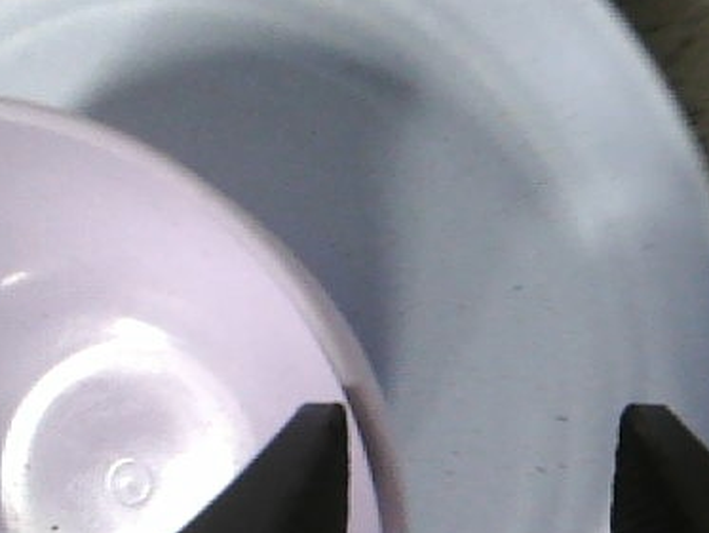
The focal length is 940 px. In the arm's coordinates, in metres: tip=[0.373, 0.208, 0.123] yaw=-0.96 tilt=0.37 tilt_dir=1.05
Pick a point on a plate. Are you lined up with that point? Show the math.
Plate: pixel (293, 0)
Spot straight below the gripper: (533, 393)
Offset right in the picture ≈ -0.045 m
Offset up in the picture ≈ 0.072 m
Picture right, in the arm's axes = (cos(yaw), sin(yaw)) = (cos(-0.96), sin(-0.96)) = (0.574, -0.819)
Picture up, in the arm's axes = (-sin(yaw), cos(yaw)) = (0.819, 0.574)
Move = offset right * picture right + offset up * picture up = -0.045 * (0.574, -0.819) + 0.072 * (0.819, 0.574) = (0.033, 0.078) m
Target = tip + move = (0.373, 0.208) + (0.033, 0.078) = (0.406, 0.286) m
Length of the move = sqrt(0.033^2 + 0.078^2) = 0.085 m
Lined up (within 0.02 m)? 0.085 >= 0.02, so no
